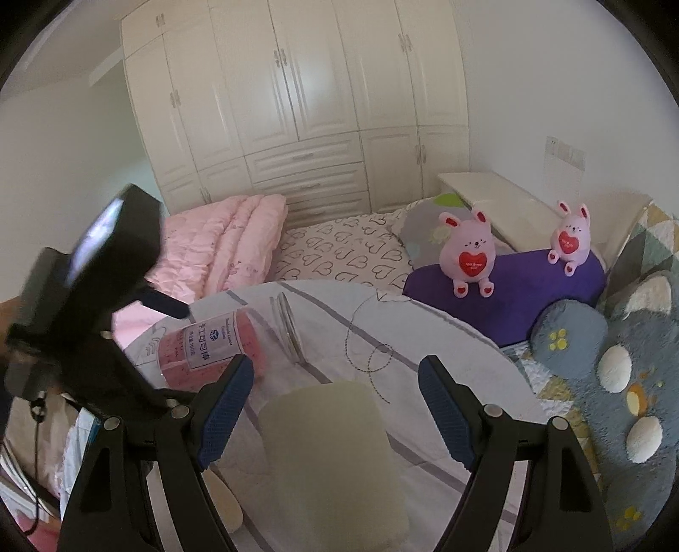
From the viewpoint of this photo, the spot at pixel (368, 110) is 134.3cm away.
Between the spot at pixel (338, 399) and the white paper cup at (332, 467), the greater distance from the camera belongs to the spot at pixel (338, 399).
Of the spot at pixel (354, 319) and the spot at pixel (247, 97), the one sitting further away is the spot at pixel (247, 97).
